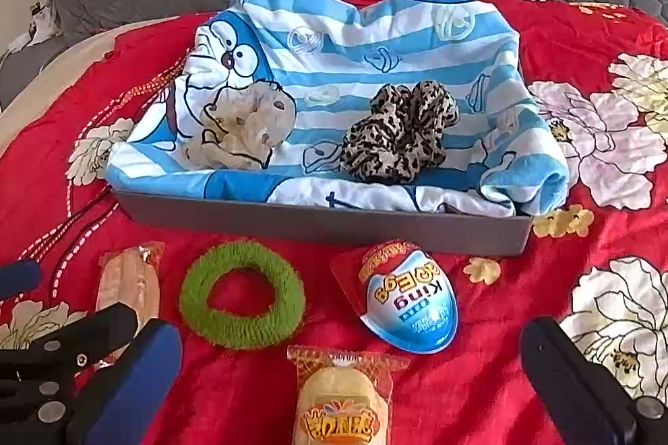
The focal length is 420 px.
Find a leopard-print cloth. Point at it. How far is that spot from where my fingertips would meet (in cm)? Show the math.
Where the fingertips would meet: at (357, 316), depth ≈ 12.9 cm
Leopard-print cloth: at (389, 146), depth ≈ 28.7 cm
Ahead = object depth - fingertip depth = 28.7 - 12.9 = 15.8 cm
Right of the fingertips ≈ 2.3 cm
Down from the fingertips ≈ -7.5 cm
Straight-line distance = √(ahead² + right² + down²) = √(15.8² + 2.3² + (-7.5)²) = 17.6 cm
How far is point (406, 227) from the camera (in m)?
0.24
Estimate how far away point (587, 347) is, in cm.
18.6
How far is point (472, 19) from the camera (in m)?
0.33
